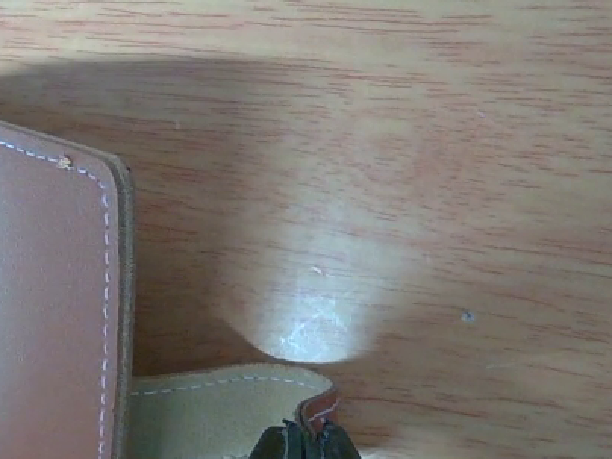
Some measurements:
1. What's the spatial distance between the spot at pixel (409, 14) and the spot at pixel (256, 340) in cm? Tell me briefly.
Estimated: 6.6 centimetres.
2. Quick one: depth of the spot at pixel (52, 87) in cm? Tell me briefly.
Somewhere near 12.4 centimetres.
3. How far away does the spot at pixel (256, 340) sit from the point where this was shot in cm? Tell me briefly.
The spot at pixel (256, 340) sits about 11.8 centimetres away.
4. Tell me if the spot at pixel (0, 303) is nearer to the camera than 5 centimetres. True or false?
False.
